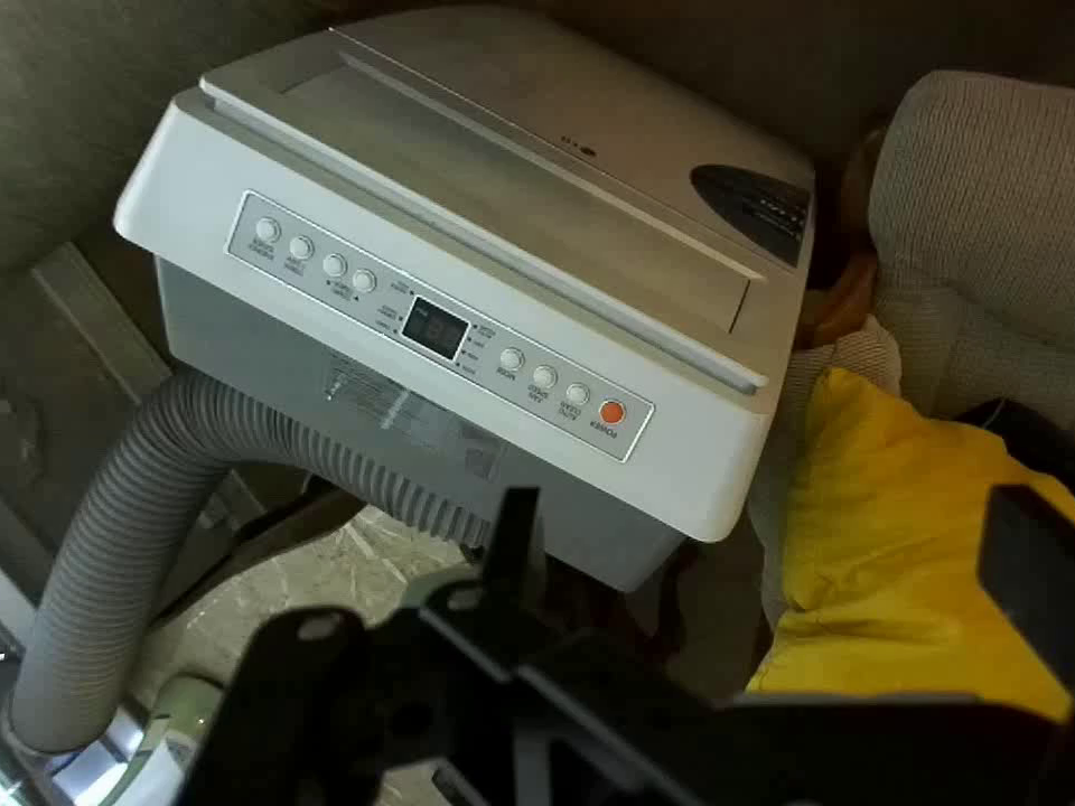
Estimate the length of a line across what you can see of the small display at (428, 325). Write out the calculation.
True span: about 3.9 cm
Opposite edges: (409, 316), (460, 341)
Apparent span = sqrt((460 - 409)^2 + (341 - 316)^2) = 57 px
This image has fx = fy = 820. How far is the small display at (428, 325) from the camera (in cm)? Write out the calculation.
Depth = focal length * true span / apparent span = 820 * 3.9 / 57 = 56.1 cm
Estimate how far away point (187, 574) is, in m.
1.48
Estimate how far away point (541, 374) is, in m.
0.56
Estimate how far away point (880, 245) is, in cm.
83.4
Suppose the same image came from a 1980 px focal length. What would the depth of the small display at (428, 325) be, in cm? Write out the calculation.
Depth = focal length * true span / apparent span = 1980 * 3.9 / 57 = 135.5 cm
